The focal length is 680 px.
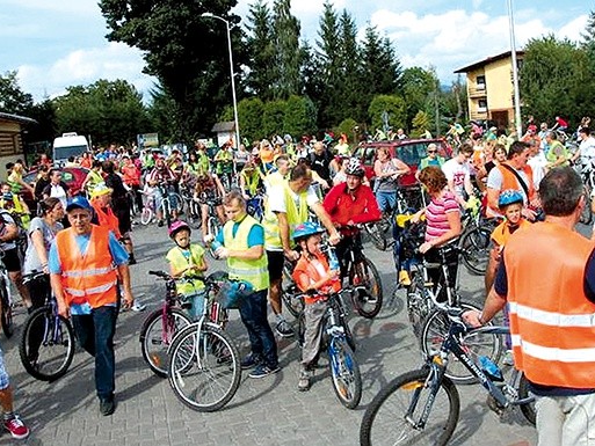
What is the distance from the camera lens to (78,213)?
5.94 meters

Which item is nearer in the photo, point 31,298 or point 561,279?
point 561,279

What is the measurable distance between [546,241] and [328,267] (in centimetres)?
314

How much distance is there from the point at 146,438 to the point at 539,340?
3.51 meters

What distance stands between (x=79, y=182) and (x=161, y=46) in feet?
118

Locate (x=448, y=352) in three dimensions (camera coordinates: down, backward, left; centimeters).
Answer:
(87, -453, -101)

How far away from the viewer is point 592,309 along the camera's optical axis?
2950mm

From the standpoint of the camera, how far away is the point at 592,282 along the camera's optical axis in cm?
288

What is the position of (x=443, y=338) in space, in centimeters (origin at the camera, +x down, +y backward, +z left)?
(82, -480, -104)

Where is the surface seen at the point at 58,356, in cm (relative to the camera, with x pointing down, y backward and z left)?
(143, -731, 256)

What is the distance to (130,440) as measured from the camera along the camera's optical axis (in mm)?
5461

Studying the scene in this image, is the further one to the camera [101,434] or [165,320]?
[165,320]

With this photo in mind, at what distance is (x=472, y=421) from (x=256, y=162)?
1198cm

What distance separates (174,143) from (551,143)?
44455mm

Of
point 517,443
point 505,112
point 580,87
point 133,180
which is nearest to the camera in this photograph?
point 517,443

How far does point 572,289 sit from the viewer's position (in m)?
2.94

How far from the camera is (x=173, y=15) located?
51.1 meters

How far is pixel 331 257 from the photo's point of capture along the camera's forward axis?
21.2ft

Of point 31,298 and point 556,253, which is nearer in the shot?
point 556,253

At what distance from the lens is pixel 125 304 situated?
6.23m

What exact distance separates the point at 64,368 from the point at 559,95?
44159mm

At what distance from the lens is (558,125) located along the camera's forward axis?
21.8 meters

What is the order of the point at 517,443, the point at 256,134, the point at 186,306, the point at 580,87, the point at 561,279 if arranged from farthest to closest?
the point at 256,134 > the point at 580,87 > the point at 186,306 > the point at 517,443 > the point at 561,279
